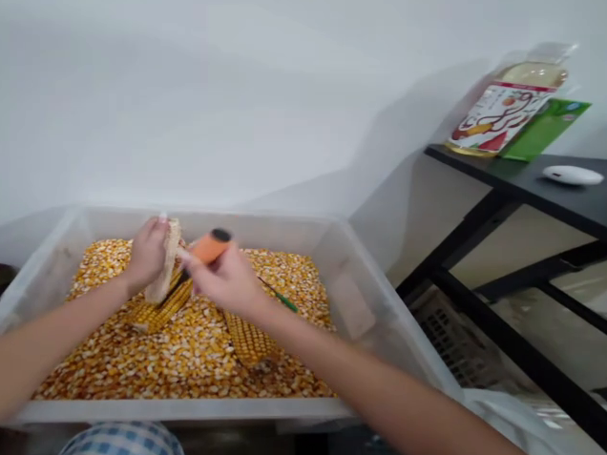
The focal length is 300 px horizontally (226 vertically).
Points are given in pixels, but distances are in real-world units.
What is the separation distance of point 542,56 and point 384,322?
484 millimetres

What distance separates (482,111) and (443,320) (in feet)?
2.515

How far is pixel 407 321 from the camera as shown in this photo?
1.455 ft

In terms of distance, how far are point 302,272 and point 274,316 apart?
32.8 cm

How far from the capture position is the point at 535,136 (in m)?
0.523

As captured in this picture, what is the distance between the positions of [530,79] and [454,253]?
1.126 ft

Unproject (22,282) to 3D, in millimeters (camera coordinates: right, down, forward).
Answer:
(-339, 93, 297)

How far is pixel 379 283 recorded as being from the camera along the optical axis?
1.595 ft

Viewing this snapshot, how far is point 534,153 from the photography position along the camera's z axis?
54.5 cm

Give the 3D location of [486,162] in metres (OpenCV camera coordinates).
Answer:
(0.253, -0.130, 0.525)

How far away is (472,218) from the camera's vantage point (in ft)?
1.769

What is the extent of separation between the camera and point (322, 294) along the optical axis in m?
0.619

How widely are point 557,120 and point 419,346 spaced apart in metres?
0.438

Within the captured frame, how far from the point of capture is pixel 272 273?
1.965 feet

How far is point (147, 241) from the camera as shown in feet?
1.179

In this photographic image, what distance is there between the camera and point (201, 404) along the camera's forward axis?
11.06 inches

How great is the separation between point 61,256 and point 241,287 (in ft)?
1.005

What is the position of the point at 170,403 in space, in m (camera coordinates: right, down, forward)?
(-0.123, 0.214, 0.270)
